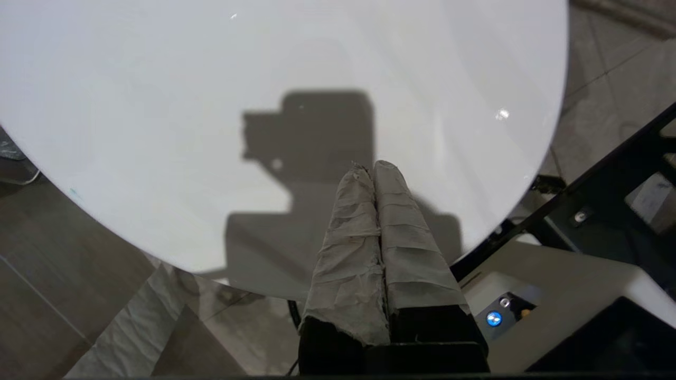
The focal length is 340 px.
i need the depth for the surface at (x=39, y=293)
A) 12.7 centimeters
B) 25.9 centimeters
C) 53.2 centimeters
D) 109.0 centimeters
C
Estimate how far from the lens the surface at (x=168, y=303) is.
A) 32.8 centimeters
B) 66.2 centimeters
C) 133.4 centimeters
B
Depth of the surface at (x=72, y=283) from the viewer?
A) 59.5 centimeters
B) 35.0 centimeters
A
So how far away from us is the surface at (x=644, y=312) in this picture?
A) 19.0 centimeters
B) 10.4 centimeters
A
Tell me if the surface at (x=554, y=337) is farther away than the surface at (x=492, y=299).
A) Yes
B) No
B
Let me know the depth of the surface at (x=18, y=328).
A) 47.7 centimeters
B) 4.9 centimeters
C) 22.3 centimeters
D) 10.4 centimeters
A
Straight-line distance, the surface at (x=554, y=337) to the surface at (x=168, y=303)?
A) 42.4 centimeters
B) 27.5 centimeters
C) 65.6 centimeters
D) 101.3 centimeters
C
